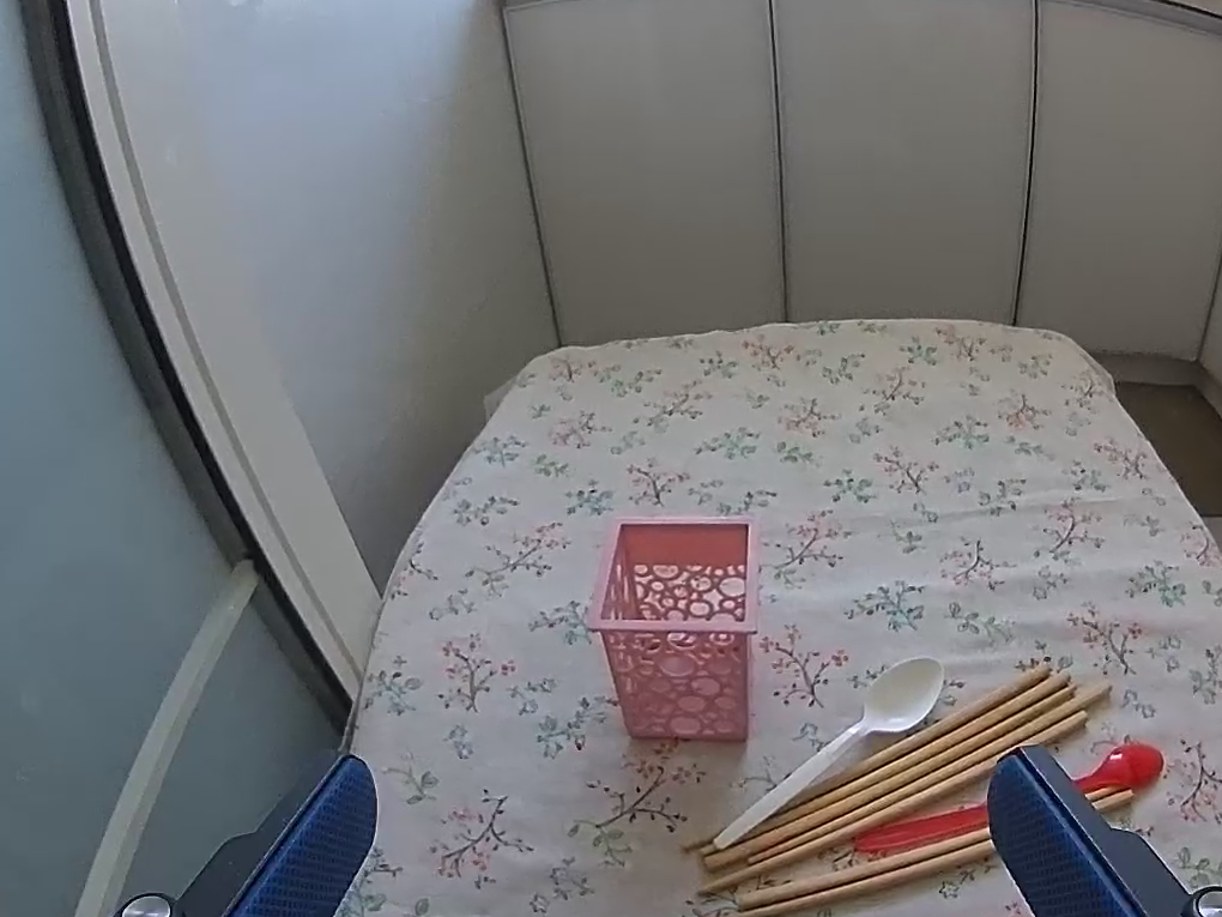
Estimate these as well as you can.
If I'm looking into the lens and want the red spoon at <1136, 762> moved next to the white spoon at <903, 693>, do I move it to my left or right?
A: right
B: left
A
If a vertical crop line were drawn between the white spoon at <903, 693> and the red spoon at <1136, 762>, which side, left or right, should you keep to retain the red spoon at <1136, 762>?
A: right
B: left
A
